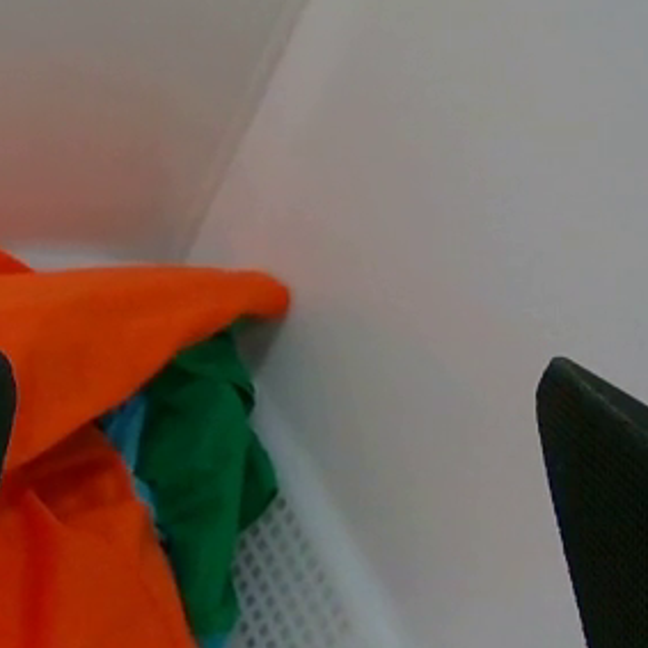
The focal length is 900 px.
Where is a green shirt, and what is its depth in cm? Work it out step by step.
Position in the image: (214, 463)
Opposite edges: (179, 354), (236, 616)
Apparent size = sqrt((236 - 179)**2 + (616 - 354)**2) = 268 px
Real size ~ 16.1 cm
Depth = focal length * real size / apparent size = 900 * 16.1 / 268 = 54.1 cm
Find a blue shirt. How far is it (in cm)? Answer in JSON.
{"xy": [127, 429], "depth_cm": 55.4}
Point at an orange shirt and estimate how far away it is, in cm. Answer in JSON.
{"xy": [58, 349], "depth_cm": 48.5}
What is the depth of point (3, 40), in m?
0.493
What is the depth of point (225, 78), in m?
0.589
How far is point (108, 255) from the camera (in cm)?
66.0
